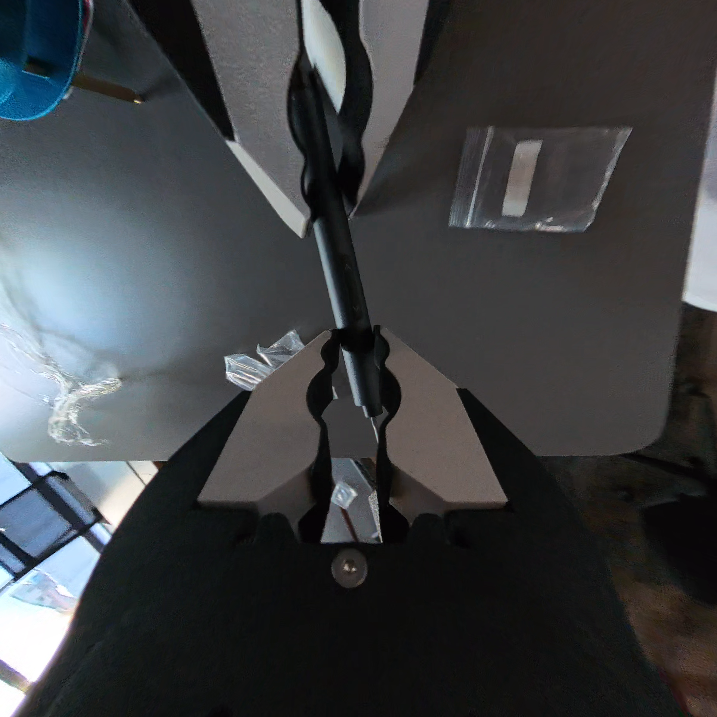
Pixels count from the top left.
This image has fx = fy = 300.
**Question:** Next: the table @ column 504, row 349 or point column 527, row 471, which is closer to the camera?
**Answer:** point column 527, row 471

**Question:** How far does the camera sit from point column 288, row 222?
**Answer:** 14 cm

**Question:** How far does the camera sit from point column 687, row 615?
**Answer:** 180 cm

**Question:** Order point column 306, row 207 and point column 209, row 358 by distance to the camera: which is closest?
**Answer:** point column 306, row 207

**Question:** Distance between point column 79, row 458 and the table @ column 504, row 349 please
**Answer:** 50 cm

